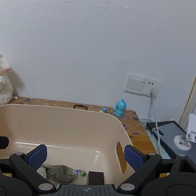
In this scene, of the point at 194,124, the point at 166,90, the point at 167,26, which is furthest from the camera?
the point at 166,90

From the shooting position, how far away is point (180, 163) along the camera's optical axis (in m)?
0.071

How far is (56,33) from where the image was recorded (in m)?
0.506

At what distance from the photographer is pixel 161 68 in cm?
59.3

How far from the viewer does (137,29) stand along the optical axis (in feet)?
1.710

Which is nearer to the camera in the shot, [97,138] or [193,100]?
[97,138]

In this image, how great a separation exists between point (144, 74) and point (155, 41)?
0.163 meters

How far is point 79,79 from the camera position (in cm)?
59.2

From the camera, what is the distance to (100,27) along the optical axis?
0.512 metres

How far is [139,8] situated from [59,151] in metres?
0.609

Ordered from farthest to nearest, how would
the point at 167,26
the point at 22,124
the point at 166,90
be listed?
the point at 166,90, the point at 167,26, the point at 22,124

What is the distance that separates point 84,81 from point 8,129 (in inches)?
14.78

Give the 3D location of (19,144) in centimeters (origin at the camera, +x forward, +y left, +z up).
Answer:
(32.0, 21.4, -12.2)

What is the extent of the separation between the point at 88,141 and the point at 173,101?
21.27 inches

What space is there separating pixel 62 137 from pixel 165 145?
0.424 metres

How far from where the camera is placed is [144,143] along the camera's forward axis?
43.6 centimetres

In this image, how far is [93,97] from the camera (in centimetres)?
63.0

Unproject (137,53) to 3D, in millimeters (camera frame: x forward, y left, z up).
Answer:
(563, -170, 194)

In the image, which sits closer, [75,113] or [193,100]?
[75,113]

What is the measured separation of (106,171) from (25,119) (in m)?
0.237

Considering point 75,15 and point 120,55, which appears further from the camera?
point 120,55

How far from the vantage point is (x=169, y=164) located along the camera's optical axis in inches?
3.11

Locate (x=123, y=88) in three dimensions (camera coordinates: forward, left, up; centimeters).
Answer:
(62.3, -11.6, 4.4)
